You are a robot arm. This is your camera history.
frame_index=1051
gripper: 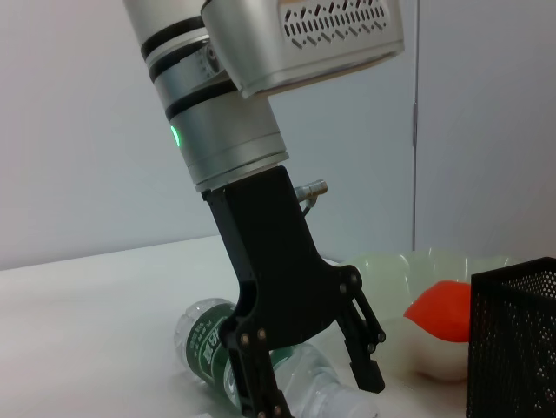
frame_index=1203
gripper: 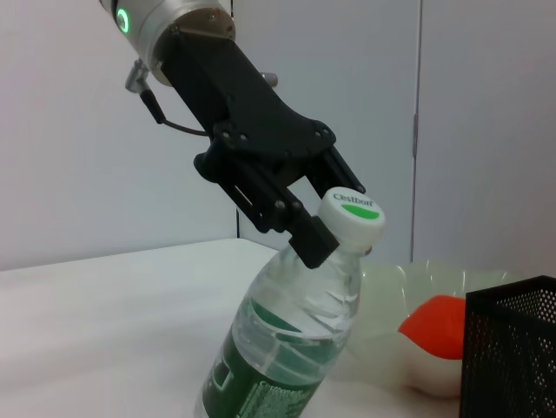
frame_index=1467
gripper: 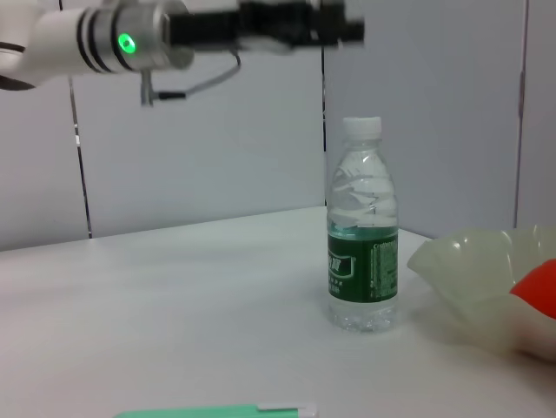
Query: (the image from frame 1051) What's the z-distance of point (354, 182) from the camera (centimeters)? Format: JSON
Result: {"result_cm": 68.5}
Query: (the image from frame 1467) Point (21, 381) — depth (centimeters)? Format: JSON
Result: {"result_cm": 38.9}
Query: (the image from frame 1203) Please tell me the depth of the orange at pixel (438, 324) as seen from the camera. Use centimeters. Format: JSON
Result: {"result_cm": 38.5}
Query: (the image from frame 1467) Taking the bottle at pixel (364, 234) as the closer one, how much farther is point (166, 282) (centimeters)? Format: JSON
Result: {"result_cm": 17.0}
